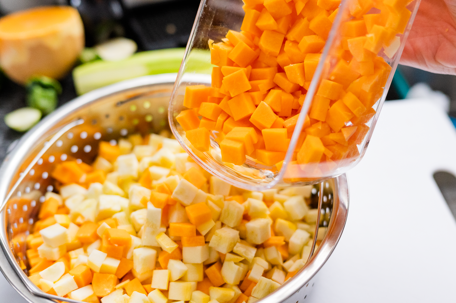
From the image, the width of the white cube seen at (184, 192) is estimated at 0.5 inches.
The real-world width of the orange cube seen at (243, 54) is close to 0.6 inches.
A grasp on the pale yellow cube seen at (224, 239) requires a jaw opening of about 0.5 inches.
